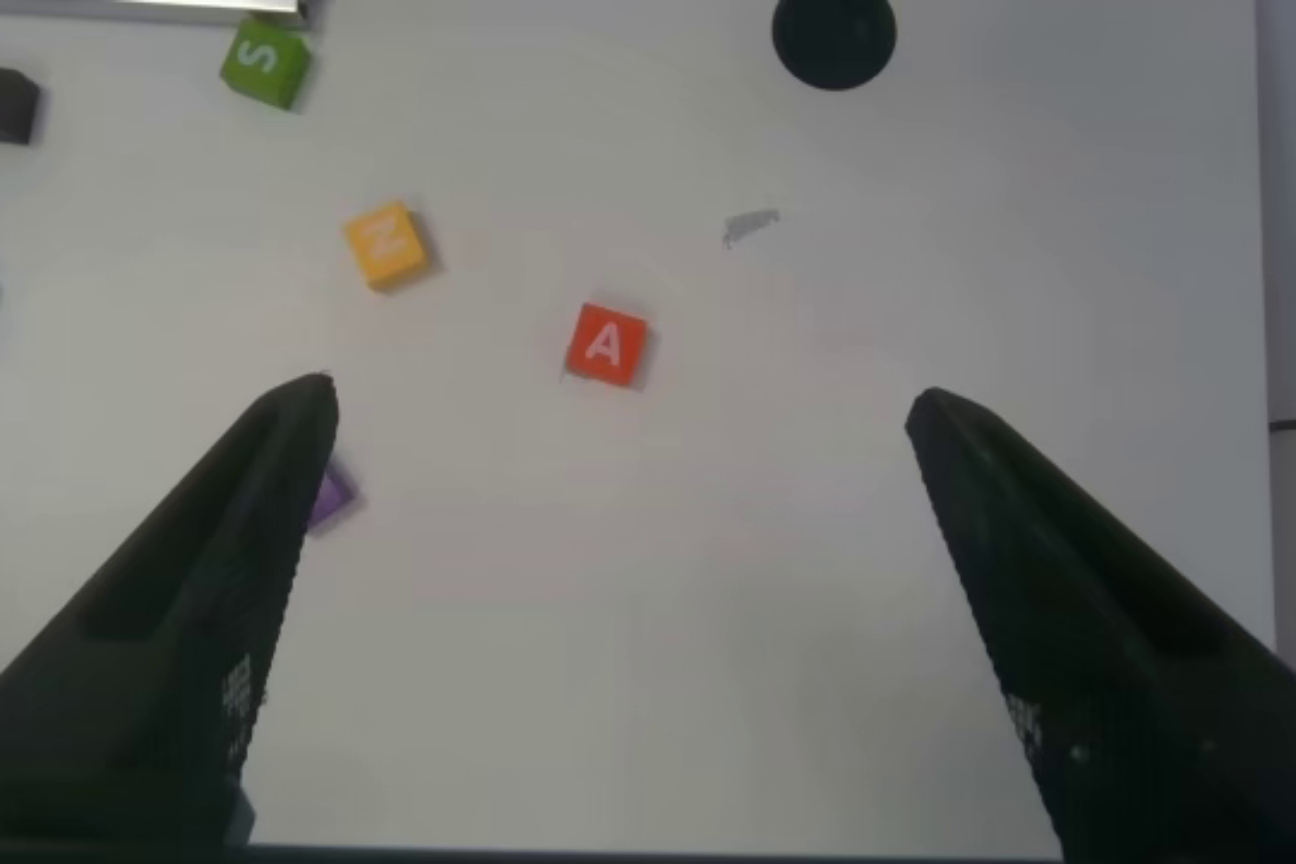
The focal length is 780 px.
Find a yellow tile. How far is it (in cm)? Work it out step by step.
Pixel: (382, 236)
Opposite edges: (371, 211), (401, 277)
Apparent span = √((401 − 371)² + (277 − 211)²) = 72 px
Physical span ≈ 3.2 cm
Depth = focal length × physical span / apparent span = 780 × 3.2 / 72 = 34.7 cm
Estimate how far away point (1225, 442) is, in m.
0.355
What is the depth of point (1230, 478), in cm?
35.4
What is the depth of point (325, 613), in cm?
35.1
